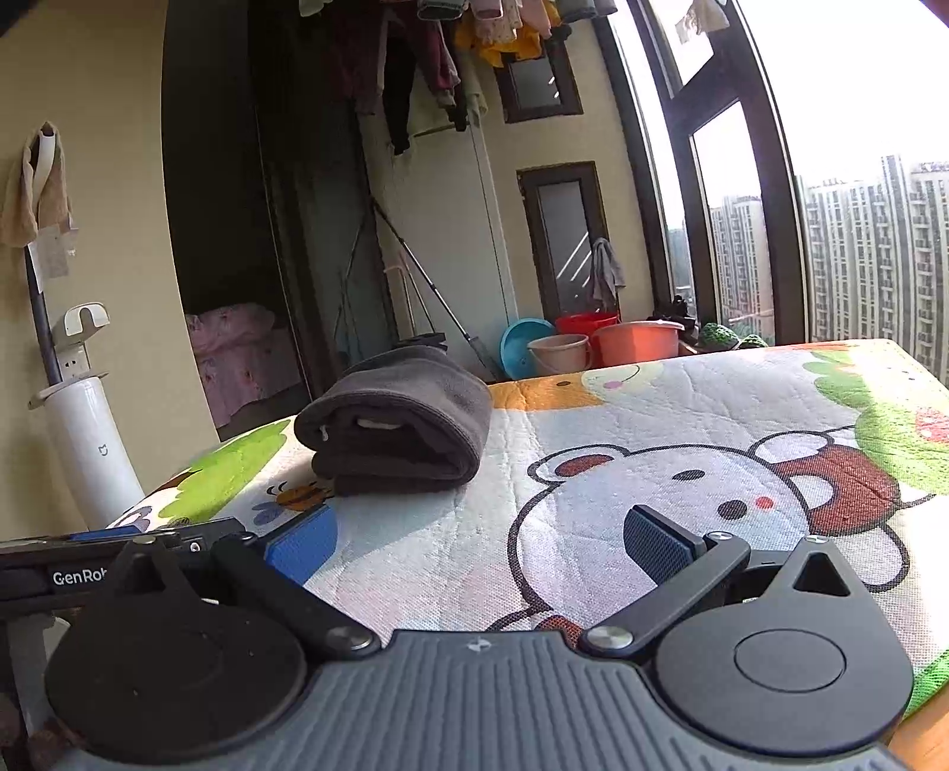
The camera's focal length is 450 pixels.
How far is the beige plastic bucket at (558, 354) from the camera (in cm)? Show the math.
Physical span ≈ 25.1 cm
Opposite edges: (534, 359), (590, 348)
Span in pixels = sqrt((590 - 534)^2 + (359 - 348)^2) = 57 px
Distance from the camera = focal length * physical span / span in pixels = 450 * 25.1 / 57 = 198.2 cm
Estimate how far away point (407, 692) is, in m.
0.047
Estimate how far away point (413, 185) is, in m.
2.177
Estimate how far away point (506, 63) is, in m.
1.708
